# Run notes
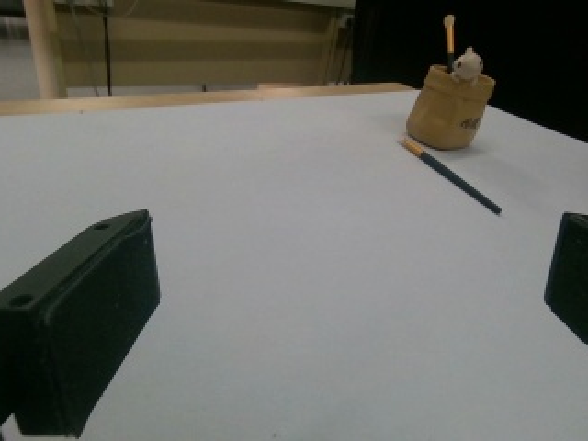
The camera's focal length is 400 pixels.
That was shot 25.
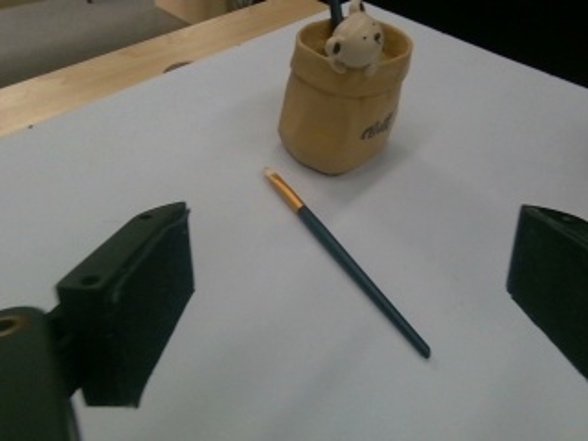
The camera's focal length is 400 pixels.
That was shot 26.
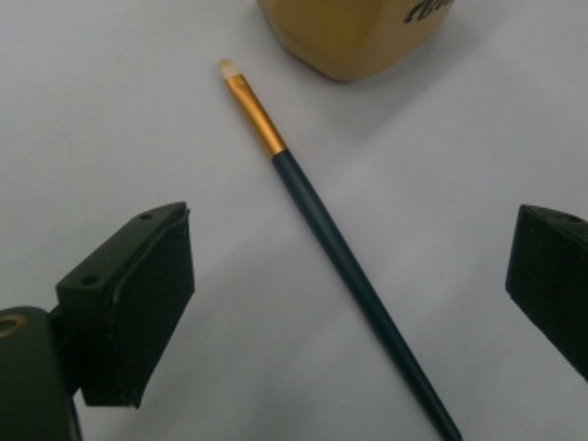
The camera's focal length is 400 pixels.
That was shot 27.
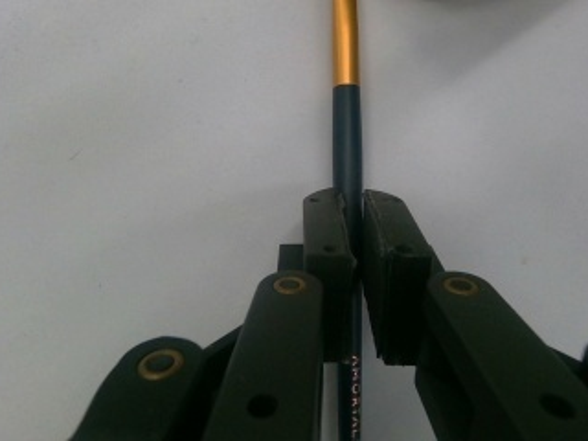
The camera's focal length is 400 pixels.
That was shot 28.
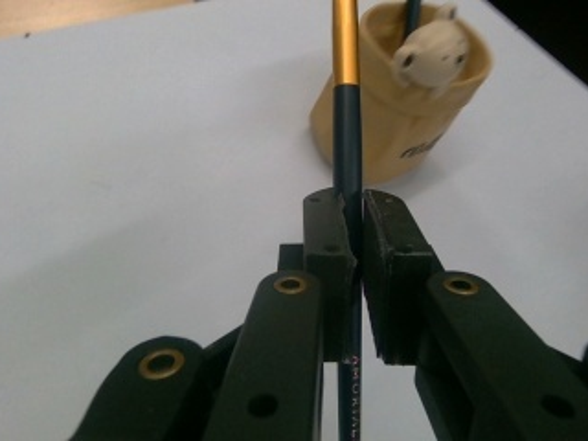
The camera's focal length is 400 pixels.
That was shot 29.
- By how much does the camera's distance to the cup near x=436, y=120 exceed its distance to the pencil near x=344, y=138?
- 0.112 m
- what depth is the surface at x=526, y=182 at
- 0.274 m
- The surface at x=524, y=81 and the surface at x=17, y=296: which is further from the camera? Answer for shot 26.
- The surface at x=524, y=81
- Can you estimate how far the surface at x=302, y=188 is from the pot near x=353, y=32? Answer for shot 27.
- 0.054 m
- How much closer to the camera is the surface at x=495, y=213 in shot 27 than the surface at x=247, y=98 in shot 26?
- 0.185 m
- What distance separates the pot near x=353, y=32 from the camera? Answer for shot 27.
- 0.128 m
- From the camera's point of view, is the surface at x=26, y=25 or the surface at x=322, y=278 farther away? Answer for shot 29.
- The surface at x=26, y=25
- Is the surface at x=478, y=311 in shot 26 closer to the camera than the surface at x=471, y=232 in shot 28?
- No
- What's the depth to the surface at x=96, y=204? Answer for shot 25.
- 0.257 m
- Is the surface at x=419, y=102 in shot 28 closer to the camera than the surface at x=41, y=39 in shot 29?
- Yes
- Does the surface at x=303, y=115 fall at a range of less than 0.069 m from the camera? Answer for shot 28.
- No
